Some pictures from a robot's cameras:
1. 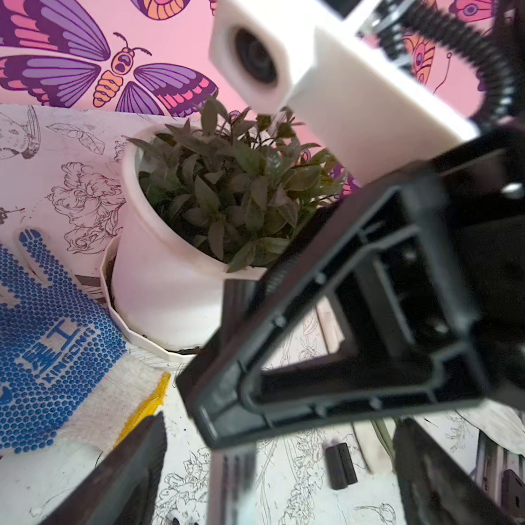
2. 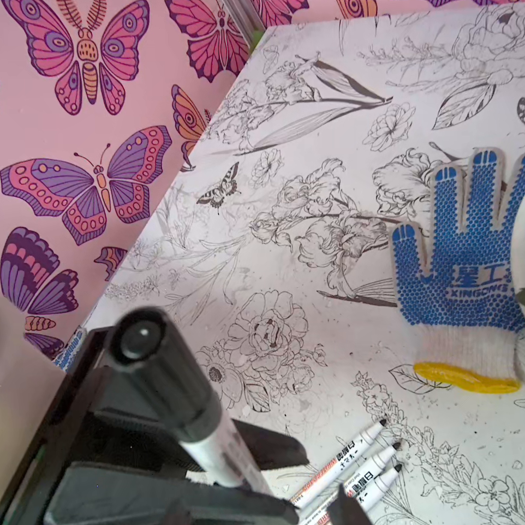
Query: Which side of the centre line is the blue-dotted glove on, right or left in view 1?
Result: left
